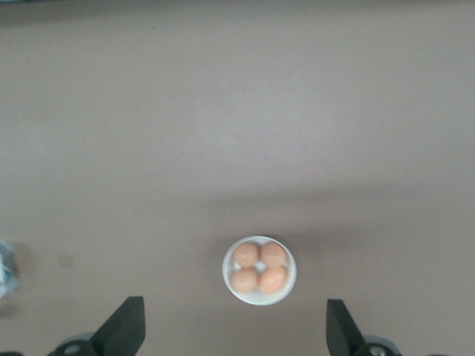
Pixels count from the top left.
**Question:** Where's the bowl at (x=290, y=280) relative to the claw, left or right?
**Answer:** The answer is right.

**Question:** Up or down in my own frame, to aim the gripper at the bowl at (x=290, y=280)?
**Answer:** Move the gripper down.

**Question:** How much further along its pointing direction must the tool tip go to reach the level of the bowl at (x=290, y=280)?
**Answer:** Looks like 34.4 centimetres.

